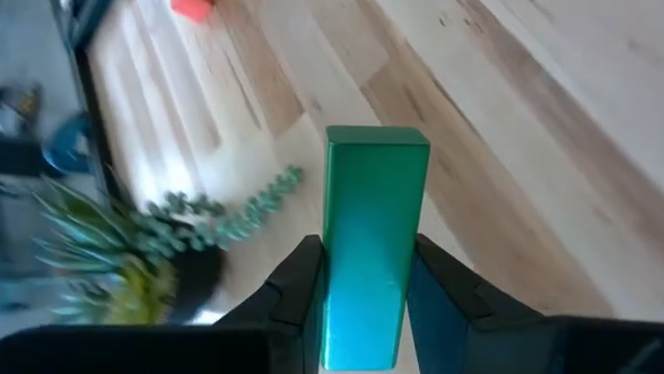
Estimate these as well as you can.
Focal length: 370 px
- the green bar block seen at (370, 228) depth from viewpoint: 89 millimeters
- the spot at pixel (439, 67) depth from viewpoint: 221 millimeters
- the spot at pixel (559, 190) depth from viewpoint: 179 millimeters
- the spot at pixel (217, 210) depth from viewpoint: 328 millimeters
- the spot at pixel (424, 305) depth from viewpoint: 82 millimeters
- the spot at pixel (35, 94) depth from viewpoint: 3535 millimeters
